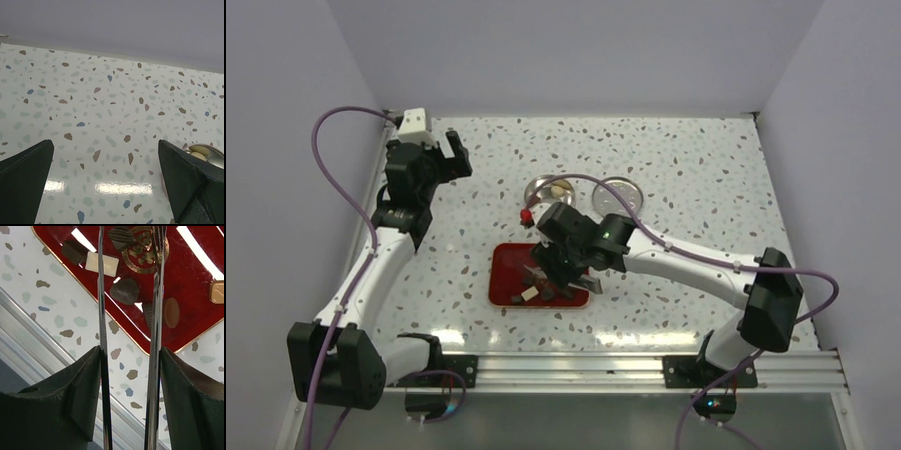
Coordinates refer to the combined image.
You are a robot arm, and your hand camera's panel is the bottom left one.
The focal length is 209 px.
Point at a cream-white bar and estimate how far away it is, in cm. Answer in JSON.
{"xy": [110, 265], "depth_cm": 23.5}
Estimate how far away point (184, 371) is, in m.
0.096
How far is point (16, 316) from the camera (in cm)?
29.0
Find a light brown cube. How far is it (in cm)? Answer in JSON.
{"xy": [221, 291], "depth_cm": 23.9}
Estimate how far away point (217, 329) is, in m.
0.268
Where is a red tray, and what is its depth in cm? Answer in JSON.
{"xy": [197, 249], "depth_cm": 23.6}
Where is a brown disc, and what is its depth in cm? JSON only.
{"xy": [172, 312], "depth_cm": 24.5}
